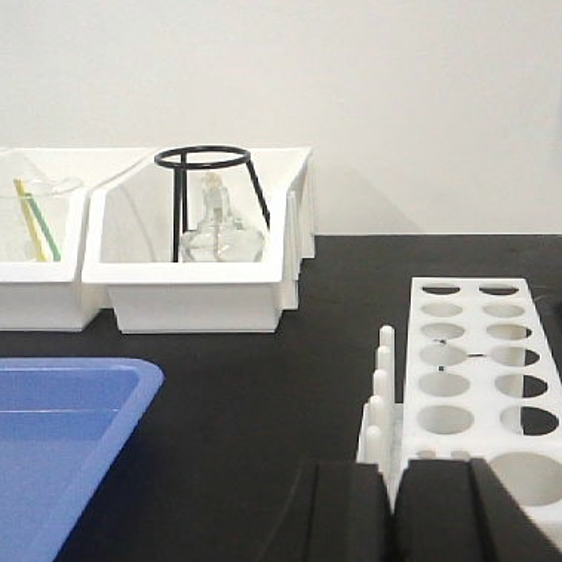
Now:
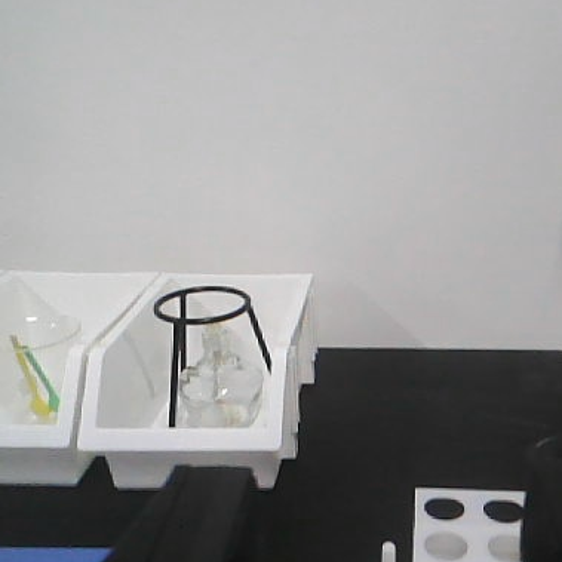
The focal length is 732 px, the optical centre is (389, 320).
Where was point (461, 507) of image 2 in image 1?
[457, 288]
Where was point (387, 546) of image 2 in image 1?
[385, 329]
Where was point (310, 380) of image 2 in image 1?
[310, 255]
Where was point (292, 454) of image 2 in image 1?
[293, 305]
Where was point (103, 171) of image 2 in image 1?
[102, 50]
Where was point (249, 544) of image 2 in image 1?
on the gripper
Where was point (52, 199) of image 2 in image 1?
[53, 80]
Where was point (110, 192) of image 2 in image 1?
[110, 71]
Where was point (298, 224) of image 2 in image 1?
[297, 104]
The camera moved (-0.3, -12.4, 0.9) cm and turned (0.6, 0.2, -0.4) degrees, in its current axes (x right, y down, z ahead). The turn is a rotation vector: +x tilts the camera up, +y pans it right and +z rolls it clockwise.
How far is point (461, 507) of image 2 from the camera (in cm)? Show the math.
Match in image 1: (457, 288)
Lens distortion: small
Corrected for the turn = (457, 288) rotated by (-0.6, -0.2, 0.4) degrees = (455, 296)
Shift in y = 296 − 507 = -211 px
Pixels from centre = 296 − 320 = -24 px
Depth = (focal length × move down − pixels from centre × move ahead) / shift = (732 × (-12.4) − (-24) × 0.9) / (-211) = (-9076.8 − (-21.6)) / (-211) = -9055.2 / (-211) = 42.9 cm
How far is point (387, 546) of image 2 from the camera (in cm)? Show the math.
Match in image 1: (385, 329)
Lens distortion: small
Corrected for the turn = (385, 329) rotated by (-0.6, -0.2, 0.4) degrees = (382, 337)
Shift in y = 337 − 546 = -209 px
Pixels from centre = 337 − 320 = 17 px
Depth = (focal length × move down − pixels from centre × move ahead) / shift = (732 × (-12.4) − 17 × 0.9) / (-209) = (-9076.8 − 15.3) / (-209) = -9092.1 / (-209) = 43.5 cm
